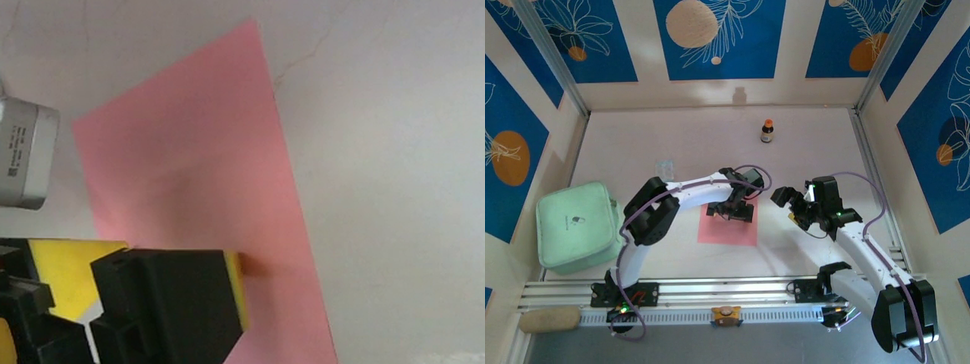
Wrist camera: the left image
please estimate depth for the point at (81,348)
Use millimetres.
178 millimetres
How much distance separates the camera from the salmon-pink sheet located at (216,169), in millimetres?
236 millimetres
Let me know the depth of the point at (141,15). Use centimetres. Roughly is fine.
26 centimetres
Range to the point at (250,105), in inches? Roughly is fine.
8 inches
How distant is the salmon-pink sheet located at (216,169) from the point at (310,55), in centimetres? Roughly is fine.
8 centimetres
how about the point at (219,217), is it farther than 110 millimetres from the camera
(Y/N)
Y
